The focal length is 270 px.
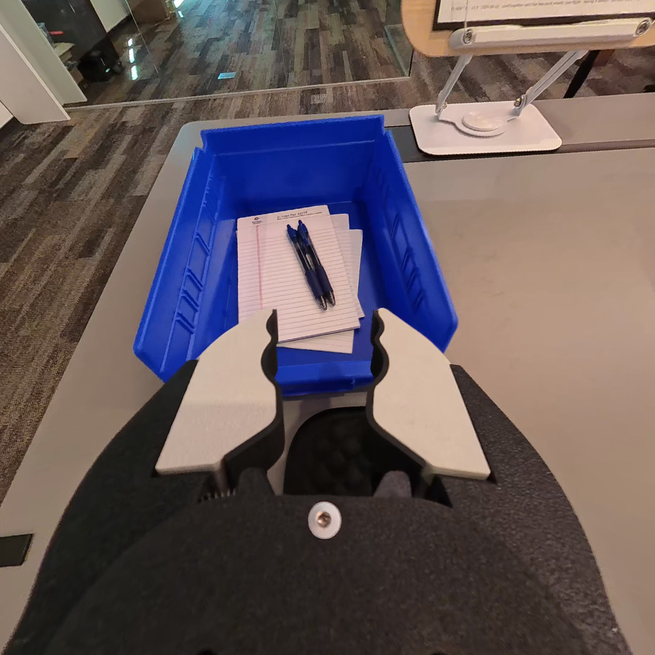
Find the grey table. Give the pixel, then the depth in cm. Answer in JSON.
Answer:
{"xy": [531, 283], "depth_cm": 31.3}

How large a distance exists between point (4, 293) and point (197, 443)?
1991 millimetres

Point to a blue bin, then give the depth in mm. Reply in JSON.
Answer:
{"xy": [421, 269], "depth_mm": 221}

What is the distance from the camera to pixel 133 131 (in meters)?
2.085

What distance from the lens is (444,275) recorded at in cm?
32.6

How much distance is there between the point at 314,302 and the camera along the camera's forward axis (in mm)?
305

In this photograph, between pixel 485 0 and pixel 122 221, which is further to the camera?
pixel 122 221

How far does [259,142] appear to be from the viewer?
1.076 feet

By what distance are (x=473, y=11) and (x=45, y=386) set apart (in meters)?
1.584

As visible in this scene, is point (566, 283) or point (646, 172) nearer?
point (566, 283)

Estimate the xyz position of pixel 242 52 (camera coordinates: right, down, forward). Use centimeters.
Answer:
(-85.7, -277.8, 277.8)

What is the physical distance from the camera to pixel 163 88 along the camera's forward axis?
246.7 centimetres

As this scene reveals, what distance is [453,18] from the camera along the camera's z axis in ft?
1.045

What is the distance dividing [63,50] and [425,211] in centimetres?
370.5

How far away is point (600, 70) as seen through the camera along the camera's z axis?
6.897 ft

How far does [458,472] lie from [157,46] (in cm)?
475.5

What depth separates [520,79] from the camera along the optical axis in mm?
2109

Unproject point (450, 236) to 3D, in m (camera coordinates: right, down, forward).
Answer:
(0.160, -0.119, 0.357)
